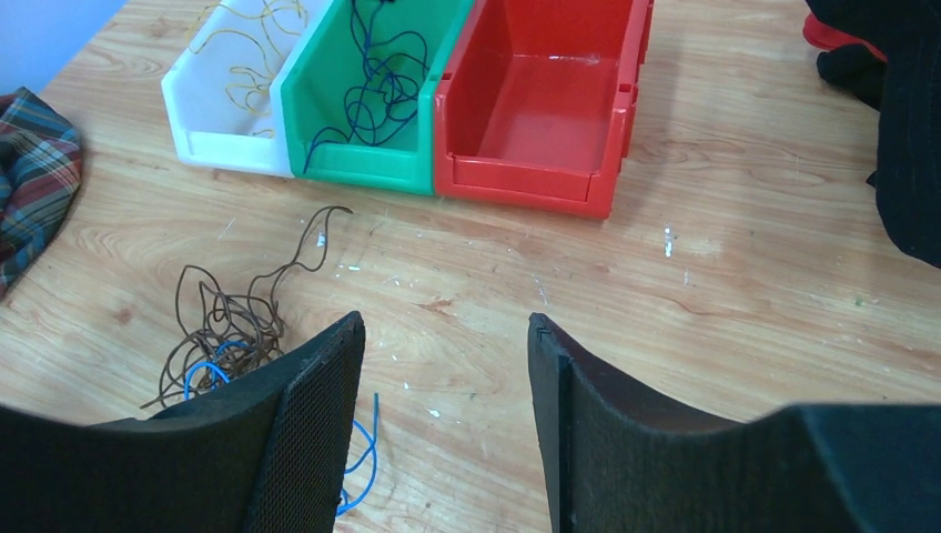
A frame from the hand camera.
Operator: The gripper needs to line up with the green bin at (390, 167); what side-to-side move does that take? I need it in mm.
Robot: 49 millimeters to the left
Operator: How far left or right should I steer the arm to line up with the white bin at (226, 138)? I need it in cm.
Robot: 18.9 centimeters to the left
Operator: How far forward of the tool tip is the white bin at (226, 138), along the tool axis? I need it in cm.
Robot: about 24.4 centimeters
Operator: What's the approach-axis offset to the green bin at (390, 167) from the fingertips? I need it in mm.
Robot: about 190 millimeters
